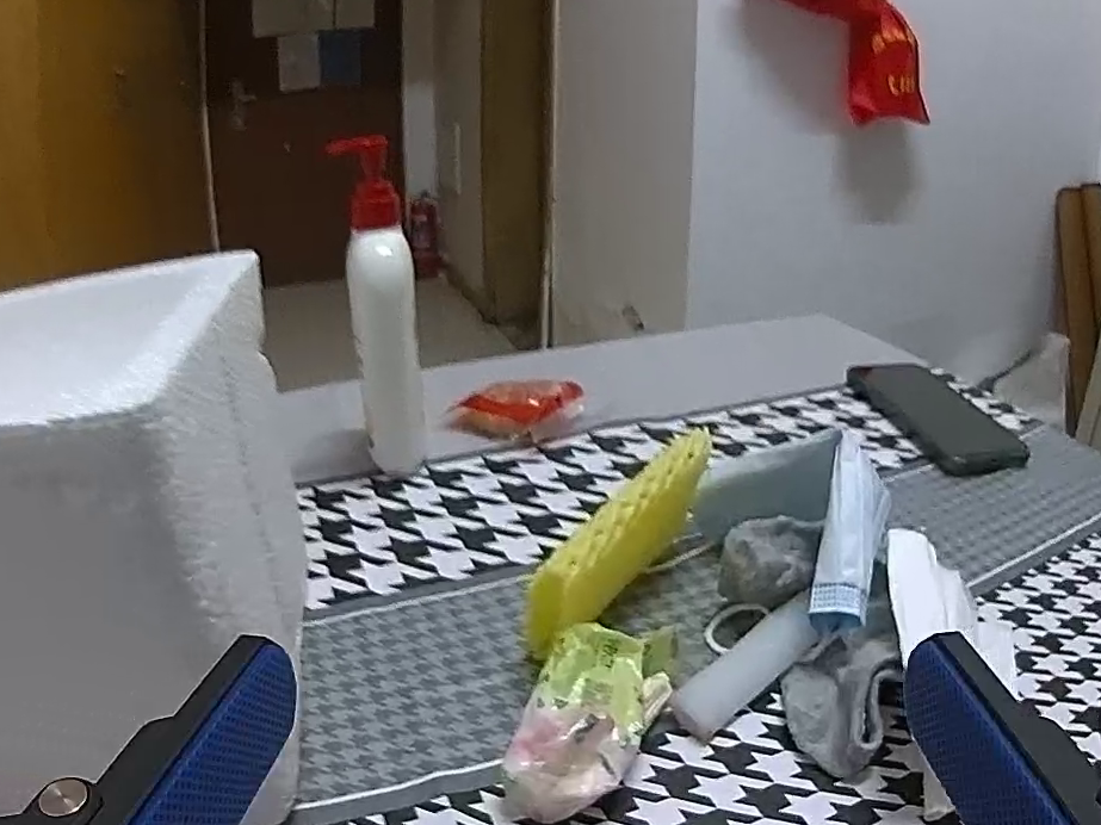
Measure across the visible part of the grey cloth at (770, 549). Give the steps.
True size ≈ 4.0 cm
Edges: (761, 606), (776, 517)
Size in pixels = √((776 − 761)² + (606 − 517)²) = 90 px
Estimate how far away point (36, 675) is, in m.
0.158
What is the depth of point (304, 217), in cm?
353.9
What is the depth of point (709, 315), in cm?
156.7
